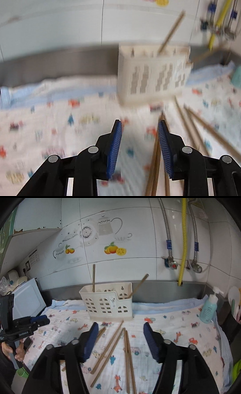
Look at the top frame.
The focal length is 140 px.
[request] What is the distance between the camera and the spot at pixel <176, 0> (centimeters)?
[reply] That's 32.1 cm.
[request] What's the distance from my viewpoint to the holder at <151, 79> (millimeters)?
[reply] Maybe 293 mm.
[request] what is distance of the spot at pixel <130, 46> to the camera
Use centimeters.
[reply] The camera is 28.9 cm from the spot at pixel <130, 46>.
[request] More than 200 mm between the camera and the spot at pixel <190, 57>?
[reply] Yes
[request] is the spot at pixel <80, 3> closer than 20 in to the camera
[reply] Yes
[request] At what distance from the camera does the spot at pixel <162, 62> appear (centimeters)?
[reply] Estimated at 26.7 cm.
